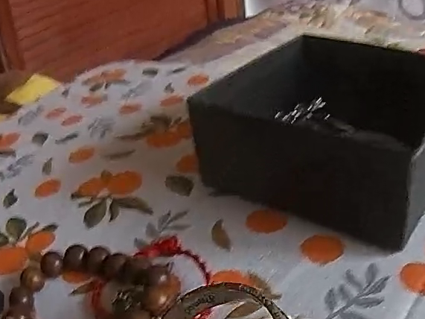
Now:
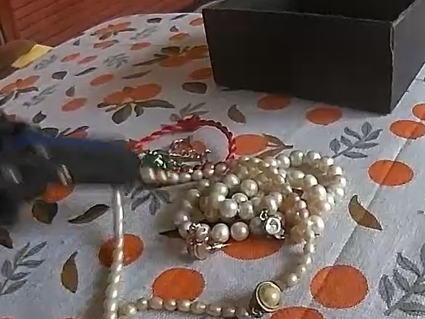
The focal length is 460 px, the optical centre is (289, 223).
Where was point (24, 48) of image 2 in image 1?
[21, 79]
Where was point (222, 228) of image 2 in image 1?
out of view
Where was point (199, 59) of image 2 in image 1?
[189, 139]
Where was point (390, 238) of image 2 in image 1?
out of view
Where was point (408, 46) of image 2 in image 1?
out of view
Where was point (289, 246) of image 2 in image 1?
out of view
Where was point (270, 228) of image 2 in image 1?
out of view
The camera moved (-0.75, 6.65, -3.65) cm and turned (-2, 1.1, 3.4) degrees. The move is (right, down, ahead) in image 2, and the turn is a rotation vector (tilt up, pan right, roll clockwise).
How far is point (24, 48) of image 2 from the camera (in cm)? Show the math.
Same point in image 1: (21, 79)
Lens distortion: too large to triangulate
Depth by eye ~ 59.9 cm
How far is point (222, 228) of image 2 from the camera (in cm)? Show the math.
Same point in image 1: out of view, so can't triangulate
Depth by eye ~ 18.7 cm
